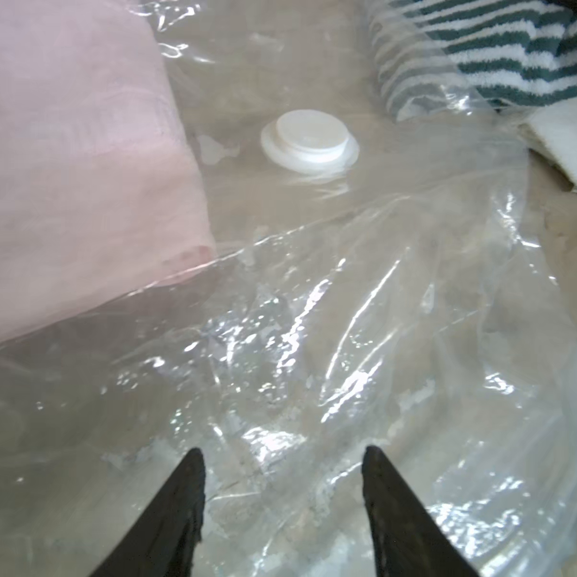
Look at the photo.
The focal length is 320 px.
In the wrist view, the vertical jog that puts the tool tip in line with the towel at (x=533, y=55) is twelve centimetres up.
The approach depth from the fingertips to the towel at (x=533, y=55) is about twenty-four centimetres.
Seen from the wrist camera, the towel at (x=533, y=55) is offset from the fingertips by nineteen centimetres to the right.
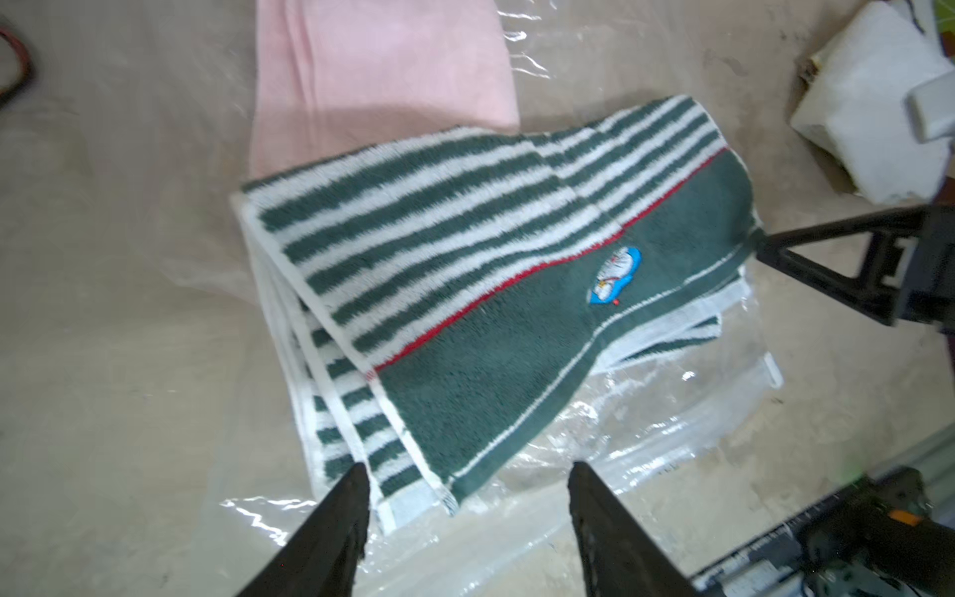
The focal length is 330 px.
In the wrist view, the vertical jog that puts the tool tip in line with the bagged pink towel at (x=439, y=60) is twelve centimetres up.
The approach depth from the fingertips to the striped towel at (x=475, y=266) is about ten centimetres.
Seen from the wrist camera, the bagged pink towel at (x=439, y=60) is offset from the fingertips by two centimetres to the left.
